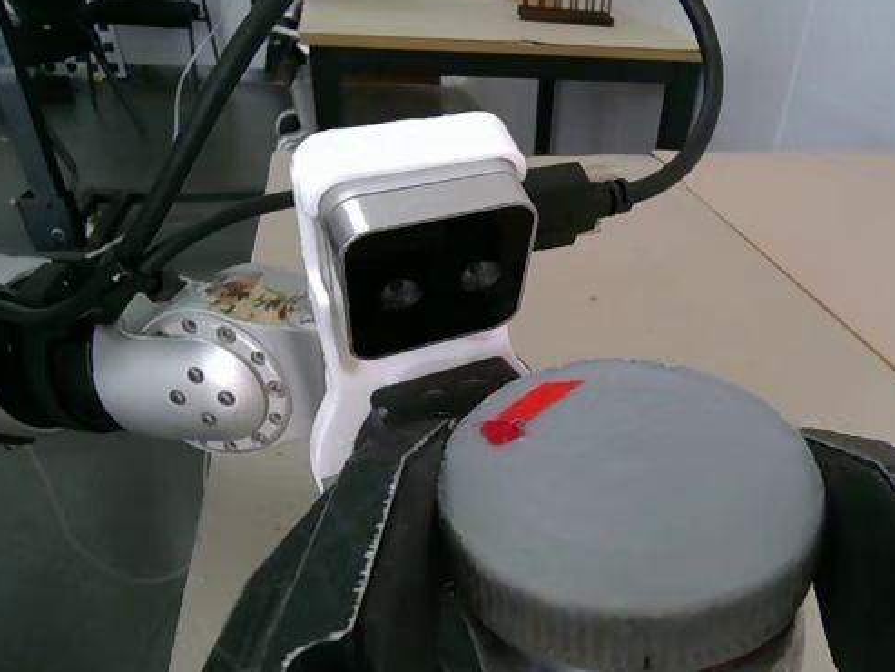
Jaw opening for the grey ribbed lid?
A) 1.2 inches B) 1.7 inches
B) 1.7 inches
